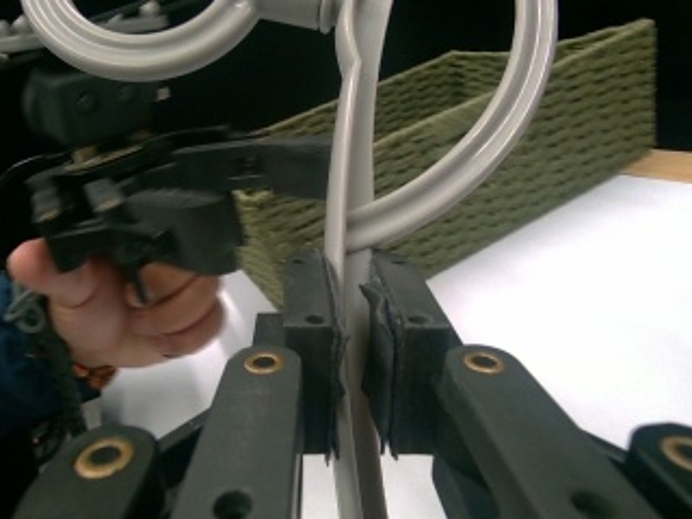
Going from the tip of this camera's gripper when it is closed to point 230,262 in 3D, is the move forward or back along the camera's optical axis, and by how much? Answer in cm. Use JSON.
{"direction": "forward", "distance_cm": 3.0}

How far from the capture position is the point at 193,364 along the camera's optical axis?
1.199ft

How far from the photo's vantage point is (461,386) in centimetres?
6.8

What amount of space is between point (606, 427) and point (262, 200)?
9.23 inches

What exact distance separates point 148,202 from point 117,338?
0.391ft

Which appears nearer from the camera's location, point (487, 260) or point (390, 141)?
point (390, 141)

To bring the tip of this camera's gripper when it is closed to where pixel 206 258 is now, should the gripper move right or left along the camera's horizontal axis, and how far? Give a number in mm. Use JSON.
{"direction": "left", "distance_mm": 41}

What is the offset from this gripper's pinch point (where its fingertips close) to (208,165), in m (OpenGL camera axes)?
(-0.059, 0.048, -0.090)

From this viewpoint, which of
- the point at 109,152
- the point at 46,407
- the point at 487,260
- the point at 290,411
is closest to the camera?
the point at 290,411

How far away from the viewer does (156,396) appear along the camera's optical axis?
1.120 ft

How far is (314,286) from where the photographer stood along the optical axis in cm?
9.0

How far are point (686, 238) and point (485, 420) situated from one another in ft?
1.17

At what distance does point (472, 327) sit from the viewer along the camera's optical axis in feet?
1.05

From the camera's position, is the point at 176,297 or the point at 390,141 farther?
the point at 390,141

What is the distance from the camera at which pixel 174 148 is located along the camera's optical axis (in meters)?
0.21

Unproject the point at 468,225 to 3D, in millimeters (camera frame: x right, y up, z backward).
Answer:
(97, 27, -389)

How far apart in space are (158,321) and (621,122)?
417 mm

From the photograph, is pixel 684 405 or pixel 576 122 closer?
pixel 684 405

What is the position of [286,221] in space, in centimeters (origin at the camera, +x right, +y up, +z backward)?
(-4.3, 2.7, -33.5)

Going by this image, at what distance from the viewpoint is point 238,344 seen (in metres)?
0.37

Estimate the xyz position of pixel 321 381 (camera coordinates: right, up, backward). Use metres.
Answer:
(-0.004, -0.020, -0.079)

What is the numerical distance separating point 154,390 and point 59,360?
0.12 m

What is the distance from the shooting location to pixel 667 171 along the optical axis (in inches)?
17.41

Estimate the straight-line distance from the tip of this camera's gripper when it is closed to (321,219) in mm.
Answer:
237

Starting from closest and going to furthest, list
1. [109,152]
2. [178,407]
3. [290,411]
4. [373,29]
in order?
1. [290,411]
2. [373,29]
3. [109,152]
4. [178,407]

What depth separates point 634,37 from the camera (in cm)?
40.8

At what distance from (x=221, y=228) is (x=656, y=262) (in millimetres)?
309
